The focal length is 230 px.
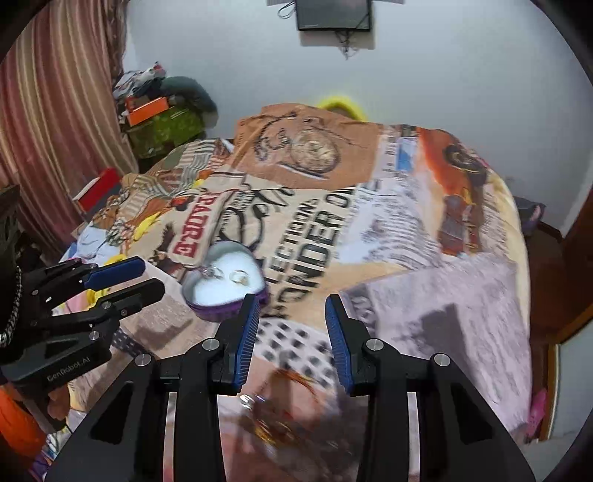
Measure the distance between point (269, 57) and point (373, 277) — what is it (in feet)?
4.70

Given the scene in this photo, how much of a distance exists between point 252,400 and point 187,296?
0.14m

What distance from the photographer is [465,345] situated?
0.18 m

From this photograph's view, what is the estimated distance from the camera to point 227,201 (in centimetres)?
37.3

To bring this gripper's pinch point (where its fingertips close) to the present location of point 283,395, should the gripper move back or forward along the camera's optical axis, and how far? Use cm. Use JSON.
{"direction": "forward", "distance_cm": 2.7}

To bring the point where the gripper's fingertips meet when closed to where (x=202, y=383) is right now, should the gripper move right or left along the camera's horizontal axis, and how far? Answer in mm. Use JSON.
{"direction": "left", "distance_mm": 27}

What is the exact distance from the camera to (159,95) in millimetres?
1071

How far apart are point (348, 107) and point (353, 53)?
13.64 inches

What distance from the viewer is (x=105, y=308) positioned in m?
0.10

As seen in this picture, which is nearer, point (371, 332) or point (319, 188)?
point (371, 332)

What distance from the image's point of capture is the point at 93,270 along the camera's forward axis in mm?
132

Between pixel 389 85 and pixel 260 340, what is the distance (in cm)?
135.5

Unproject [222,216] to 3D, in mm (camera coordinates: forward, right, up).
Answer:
(351, -105, 46)

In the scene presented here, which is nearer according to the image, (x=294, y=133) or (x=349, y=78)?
(x=294, y=133)

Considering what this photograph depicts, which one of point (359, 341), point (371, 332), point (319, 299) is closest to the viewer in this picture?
point (359, 341)

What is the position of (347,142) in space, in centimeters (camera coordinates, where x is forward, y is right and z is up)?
(58.5, 16.3, 28.7)

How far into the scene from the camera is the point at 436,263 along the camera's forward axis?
25.2 centimetres

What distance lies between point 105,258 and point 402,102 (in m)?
1.55

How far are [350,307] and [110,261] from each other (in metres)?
0.66

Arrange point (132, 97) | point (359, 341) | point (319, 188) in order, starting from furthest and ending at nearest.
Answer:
point (132, 97) > point (319, 188) > point (359, 341)

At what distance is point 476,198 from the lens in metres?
0.40

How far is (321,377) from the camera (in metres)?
0.16

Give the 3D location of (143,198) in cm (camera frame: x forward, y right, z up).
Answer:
(74.8, -56.7, 18.1)

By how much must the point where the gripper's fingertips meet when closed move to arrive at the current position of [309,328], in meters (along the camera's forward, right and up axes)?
(0.068, 0.017, -0.039)

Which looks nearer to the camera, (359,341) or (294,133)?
(359,341)

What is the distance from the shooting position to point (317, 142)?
55.3 centimetres

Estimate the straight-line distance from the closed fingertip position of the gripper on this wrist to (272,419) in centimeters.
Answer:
10.1
